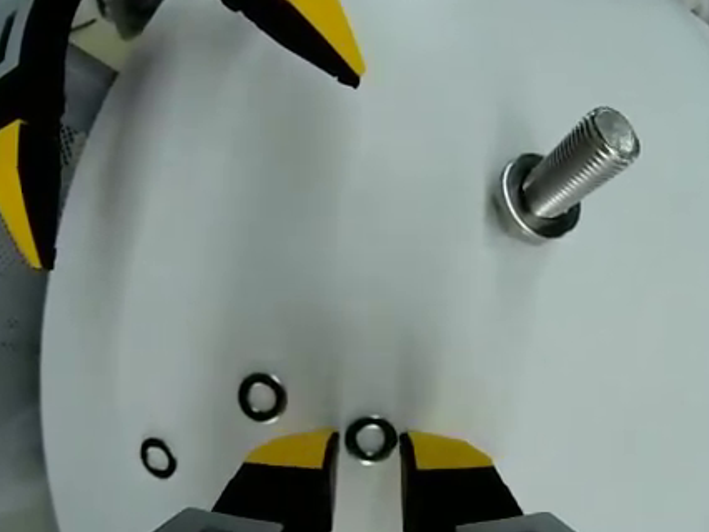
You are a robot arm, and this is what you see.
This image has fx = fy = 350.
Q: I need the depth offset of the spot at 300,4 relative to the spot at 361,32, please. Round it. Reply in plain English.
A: Just about -0.08 metres.
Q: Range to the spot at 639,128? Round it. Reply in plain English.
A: The camera is 0.15 metres from the spot at 639,128.
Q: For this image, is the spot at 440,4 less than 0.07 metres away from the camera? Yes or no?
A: No
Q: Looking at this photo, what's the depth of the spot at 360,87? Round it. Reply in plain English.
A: About 0.15 metres from the camera.
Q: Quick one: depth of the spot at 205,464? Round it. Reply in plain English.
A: Its depth is about 0.12 metres.
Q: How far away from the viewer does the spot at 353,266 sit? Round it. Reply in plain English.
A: I'd say 0.13 metres.
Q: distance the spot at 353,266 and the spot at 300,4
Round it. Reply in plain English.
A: About 0.09 metres apart.
